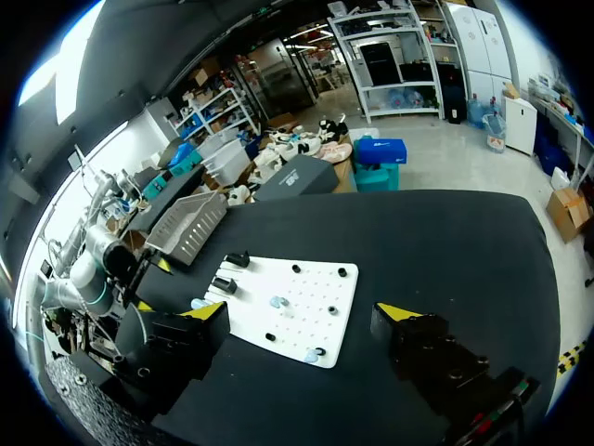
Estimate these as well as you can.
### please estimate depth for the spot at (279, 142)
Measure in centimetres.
114.4 cm

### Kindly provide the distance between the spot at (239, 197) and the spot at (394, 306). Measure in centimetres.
99.1 cm

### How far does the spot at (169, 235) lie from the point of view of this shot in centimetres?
69.4 cm

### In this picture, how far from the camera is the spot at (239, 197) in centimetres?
104.7 cm

